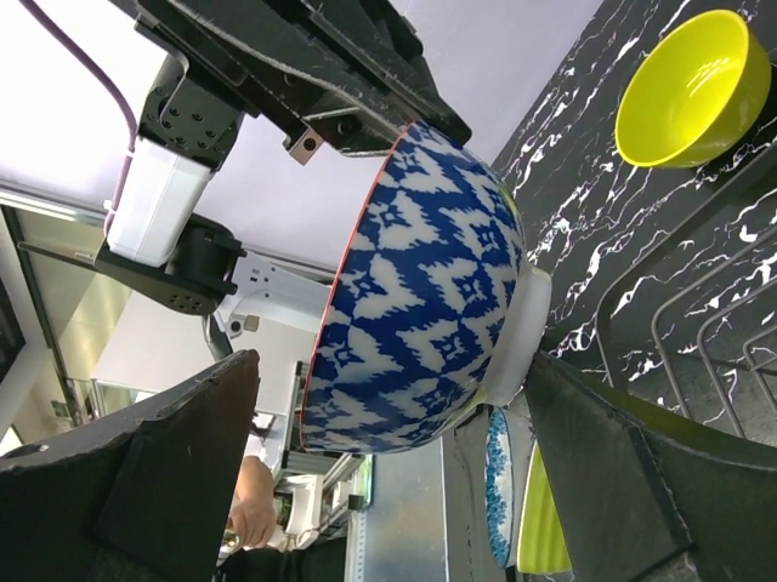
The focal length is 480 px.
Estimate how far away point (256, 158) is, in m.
0.787
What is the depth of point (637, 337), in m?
0.394
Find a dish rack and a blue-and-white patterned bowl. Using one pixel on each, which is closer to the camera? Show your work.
Dish rack: at (759, 366), depth ~ 27.3 cm
Blue-and-white patterned bowl: at (427, 275), depth ~ 11.5 cm
Depths: 11.5 < 27.3
Closer to the camera: blue-and-white patterned bowl
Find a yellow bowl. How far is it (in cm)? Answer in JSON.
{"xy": [695, 97], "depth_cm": 38.1}
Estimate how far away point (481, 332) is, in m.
0.122
